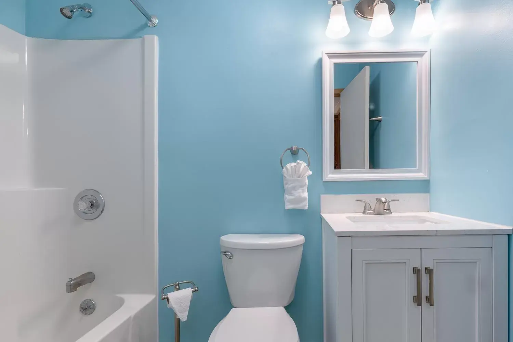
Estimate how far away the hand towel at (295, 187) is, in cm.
145.1
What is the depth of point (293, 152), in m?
1.526
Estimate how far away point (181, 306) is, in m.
1.284
